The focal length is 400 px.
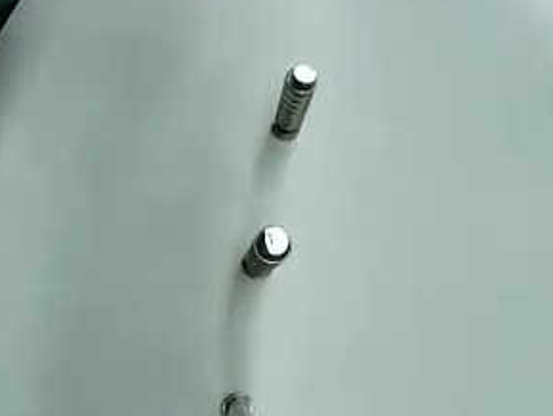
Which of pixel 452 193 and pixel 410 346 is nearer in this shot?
pixel 410 346

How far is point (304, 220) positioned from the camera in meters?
0.224

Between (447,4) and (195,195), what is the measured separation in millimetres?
284

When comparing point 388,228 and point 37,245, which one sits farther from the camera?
point 388,228

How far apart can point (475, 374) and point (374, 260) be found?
0.101 metres

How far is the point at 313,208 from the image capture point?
22.7 centimetres

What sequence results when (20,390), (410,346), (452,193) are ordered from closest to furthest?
(20,390) → (410,346) → (452,193)

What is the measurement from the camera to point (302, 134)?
0.240m

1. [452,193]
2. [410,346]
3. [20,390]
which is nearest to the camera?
[20,390]

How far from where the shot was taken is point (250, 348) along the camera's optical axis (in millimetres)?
199

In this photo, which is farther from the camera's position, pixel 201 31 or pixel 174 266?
pixel 201 31

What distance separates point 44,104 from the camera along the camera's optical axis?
0.722ft

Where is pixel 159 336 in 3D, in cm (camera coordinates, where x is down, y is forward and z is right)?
(6.6, 19.3, -6.0)

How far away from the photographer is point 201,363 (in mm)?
192

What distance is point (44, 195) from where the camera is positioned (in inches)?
8.02

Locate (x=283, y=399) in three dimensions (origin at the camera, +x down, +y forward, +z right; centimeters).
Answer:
(10.0, 19.3, 0.5)

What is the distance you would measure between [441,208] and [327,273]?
0.293ft

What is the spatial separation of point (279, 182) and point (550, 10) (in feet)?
1.377

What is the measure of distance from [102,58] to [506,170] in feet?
0.958

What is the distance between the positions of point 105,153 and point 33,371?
130 millimetres

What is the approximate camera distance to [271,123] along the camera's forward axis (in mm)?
239

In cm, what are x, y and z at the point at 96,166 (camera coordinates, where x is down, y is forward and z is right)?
(-2.5, 21.4, -10.2)

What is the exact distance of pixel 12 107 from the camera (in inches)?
8.50
